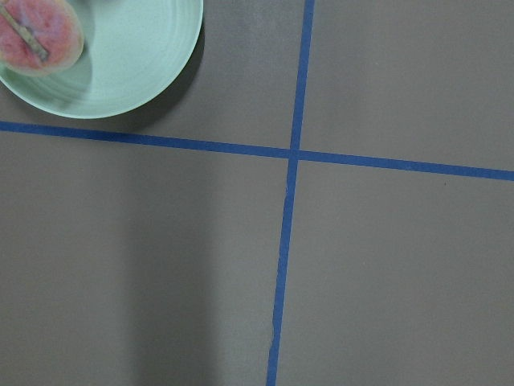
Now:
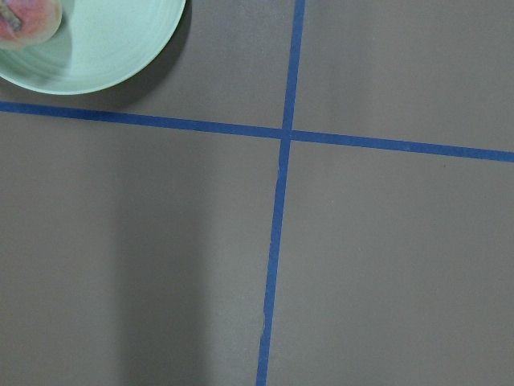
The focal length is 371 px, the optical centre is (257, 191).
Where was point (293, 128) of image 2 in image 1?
[300, 148]
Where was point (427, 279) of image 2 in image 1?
[429, 292]
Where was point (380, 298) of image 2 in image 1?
[384, 310]
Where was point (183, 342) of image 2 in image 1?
[195, 352]
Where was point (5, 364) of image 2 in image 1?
[26, 373]
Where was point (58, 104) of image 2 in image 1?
[78, 126]
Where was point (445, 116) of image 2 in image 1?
[445, 136]
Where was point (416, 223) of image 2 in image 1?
[418, 238]
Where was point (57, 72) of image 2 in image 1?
[78, 97]
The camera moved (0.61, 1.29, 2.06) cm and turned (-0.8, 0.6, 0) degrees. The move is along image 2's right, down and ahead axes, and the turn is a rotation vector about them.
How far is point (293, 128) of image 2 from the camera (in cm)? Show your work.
Same point in image 1: (300, 148)
Lens distortion: small
Without the rotation = (300, 148) rotated by (0.8, -0.6, 0) degrees = (296, 143)
Disparity in y = 143 - 128 = 15 px
Pixels from centre = 143 - 191 = -48 px
Depth = (focal length × move down - pixels from centre × move ahead) / disparity = (371 × 1.29 - (-48) × 2.06) / 15 = (478.59 - (-98.88)) / 15 = 577.47 / 15 = 38.5 cm
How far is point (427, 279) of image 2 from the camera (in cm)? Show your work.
Same point in image 1: (429, 292)
Lens distortion: small
Without the rotation = (429, 292) rotated by (0.8, -0.6, 0) degrees = (424, 286)
Disparity in y = 286 - 279 = 7 px, too small to triangulate
Depth ≈ 40.1 cm
